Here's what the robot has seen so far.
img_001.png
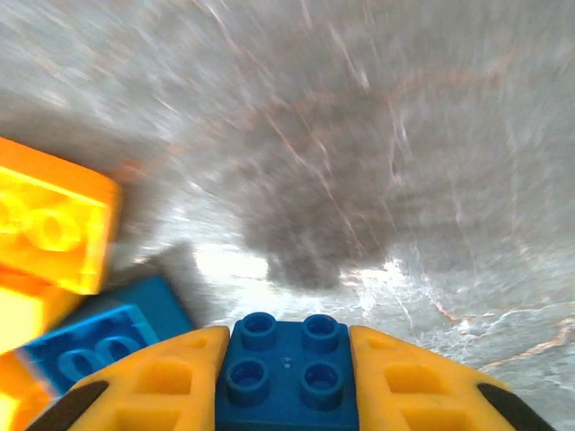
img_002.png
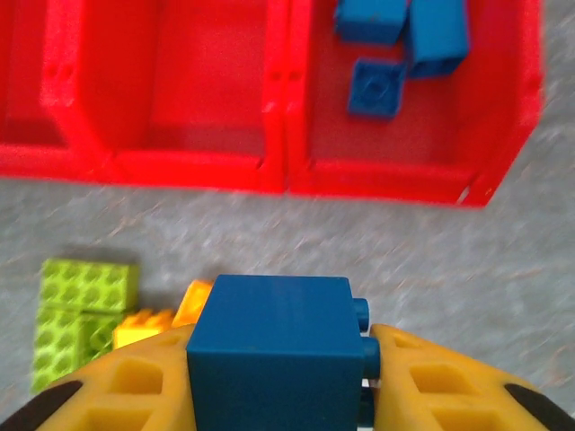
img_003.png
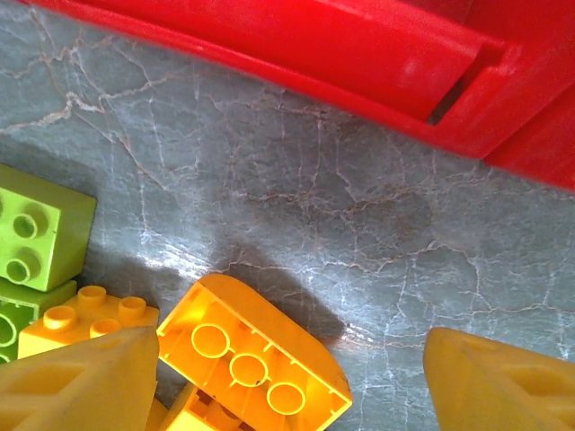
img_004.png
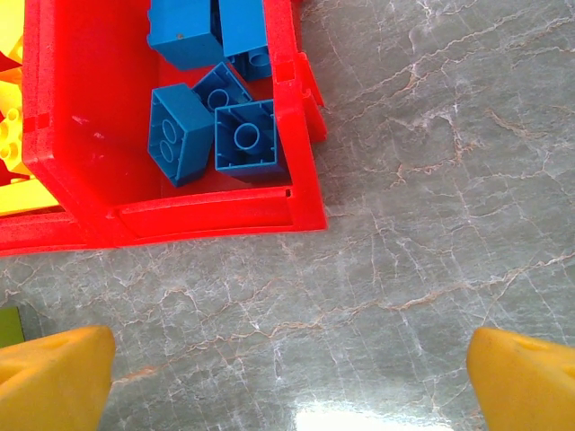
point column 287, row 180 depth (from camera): 191 mm
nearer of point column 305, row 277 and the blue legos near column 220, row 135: the blue legos near column 220, row 135
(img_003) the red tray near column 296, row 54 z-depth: 76 mm
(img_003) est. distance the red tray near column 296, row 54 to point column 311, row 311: 91 mm
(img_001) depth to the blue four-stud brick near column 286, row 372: 79 mm
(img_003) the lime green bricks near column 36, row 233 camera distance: 110 mm
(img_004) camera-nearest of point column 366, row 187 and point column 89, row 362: point column 89, row 362
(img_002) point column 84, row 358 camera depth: 246 mm
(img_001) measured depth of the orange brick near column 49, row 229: 104 mm
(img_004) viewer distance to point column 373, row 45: 201 mm
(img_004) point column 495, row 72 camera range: 183 mm
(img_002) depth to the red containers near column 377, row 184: 207 mm
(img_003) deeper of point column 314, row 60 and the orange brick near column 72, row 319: the orange brick near column 72, row 319
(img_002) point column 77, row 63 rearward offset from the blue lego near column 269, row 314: 102 mm
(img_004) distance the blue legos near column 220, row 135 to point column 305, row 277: 91 mm
